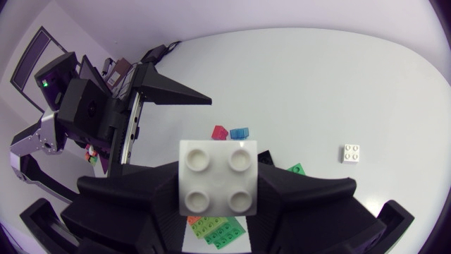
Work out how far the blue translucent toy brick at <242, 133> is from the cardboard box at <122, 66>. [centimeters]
225.7
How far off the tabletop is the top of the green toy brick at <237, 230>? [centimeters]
2.9
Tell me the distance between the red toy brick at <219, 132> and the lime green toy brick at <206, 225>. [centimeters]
20.0
